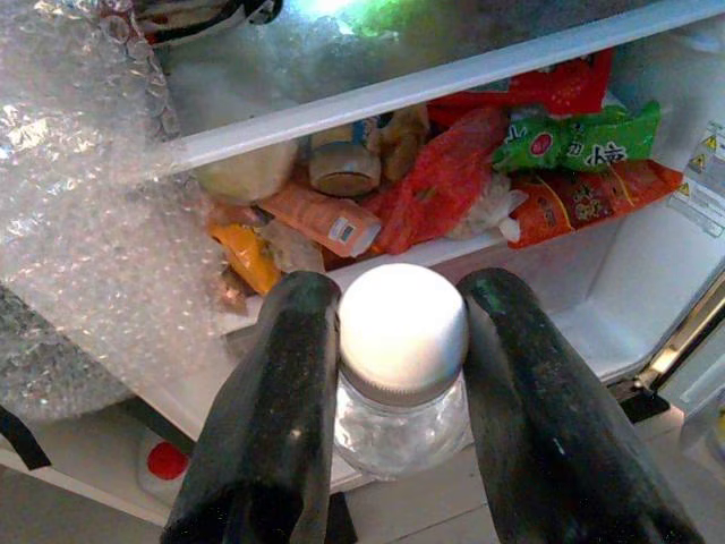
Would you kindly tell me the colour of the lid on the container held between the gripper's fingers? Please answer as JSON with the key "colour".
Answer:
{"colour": "white"}
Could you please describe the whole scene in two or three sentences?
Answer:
A gripper with two dark fingers is holding a clear container in front of an open refrigerator. The shelf behind it is filled with assorted packages and plastic bags, and bubble wrap hangs along the left side. Part of a light-coloured floor can be seen at the bottom.
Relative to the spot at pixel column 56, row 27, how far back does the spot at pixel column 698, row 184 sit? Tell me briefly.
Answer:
Something like 33.6 cm.
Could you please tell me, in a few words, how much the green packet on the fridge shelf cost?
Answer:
Sorry, the photo can't show its price.
